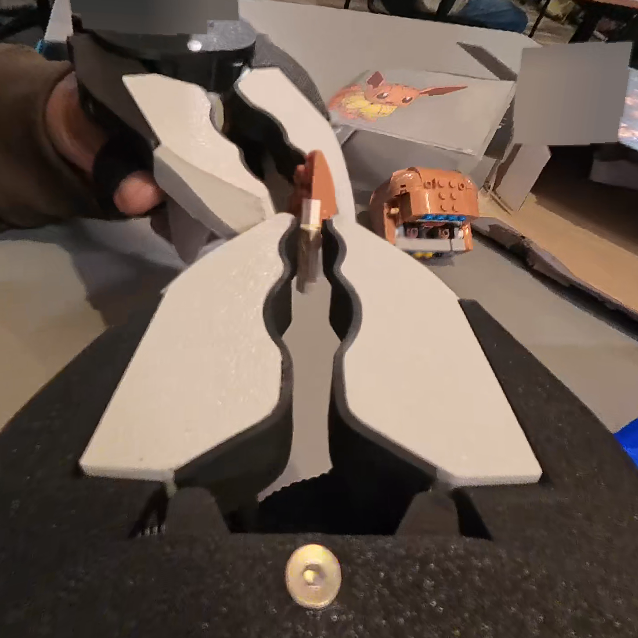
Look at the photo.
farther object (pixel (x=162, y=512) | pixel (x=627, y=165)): pixel (x=627, y=165)
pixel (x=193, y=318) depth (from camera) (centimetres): 9.0
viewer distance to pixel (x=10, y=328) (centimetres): 23.9
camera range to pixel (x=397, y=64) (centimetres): 57.3
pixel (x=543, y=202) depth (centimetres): 42.2
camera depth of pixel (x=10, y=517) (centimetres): 6.2
